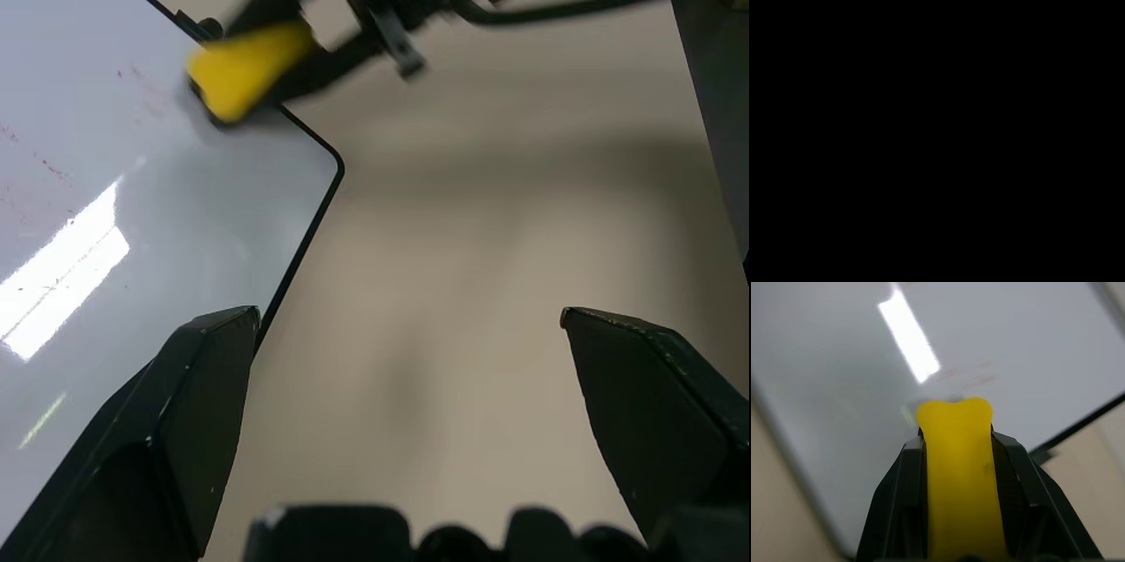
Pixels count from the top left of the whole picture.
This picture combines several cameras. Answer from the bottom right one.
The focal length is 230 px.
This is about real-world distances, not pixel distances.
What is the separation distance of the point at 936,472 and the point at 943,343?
0.071 meters

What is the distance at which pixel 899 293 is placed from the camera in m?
0.121

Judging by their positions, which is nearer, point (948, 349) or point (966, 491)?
point (966, 491)

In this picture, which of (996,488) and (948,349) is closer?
(996,488)

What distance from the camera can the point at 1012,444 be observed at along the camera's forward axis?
0.079 m

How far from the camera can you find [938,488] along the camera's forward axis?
3.12 inches

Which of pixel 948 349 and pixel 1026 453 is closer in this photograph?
pixel 1026 453

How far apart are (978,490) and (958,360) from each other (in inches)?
2.73

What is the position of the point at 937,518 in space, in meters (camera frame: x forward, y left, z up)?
(0.075, -0.001, -0.031)

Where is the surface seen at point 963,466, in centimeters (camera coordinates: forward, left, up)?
(8.4, -1.0, -1.6)

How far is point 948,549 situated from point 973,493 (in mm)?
19

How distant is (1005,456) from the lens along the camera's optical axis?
0.244 feet

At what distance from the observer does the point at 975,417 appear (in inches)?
3.72

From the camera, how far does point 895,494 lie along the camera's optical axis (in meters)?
0.063

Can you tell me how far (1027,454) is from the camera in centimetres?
7.3

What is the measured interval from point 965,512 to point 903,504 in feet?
0.081

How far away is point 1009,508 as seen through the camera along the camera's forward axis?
6.8cm

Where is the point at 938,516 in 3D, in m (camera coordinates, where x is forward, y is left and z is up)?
(0.075, -0.001, -0.031)

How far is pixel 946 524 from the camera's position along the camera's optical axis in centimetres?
7.4

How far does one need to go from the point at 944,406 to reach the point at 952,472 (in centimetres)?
2.9
